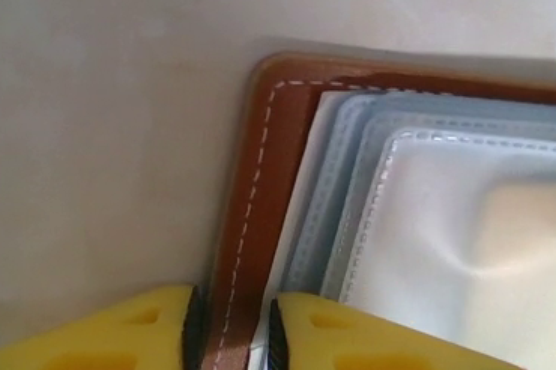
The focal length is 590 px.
According to the wrist camera, the card holder seen at (x=245, y=215) sits relative to the claw's center line at 1.9 centimeters up.
With respect to the gripper tips, the lateral displacement of the card holder seen at (x=245, y=215) is 0.1 centimeters right.
The picture puts the card holder seen at (x=245, y=215) at a depth of 8.6 centimeters.
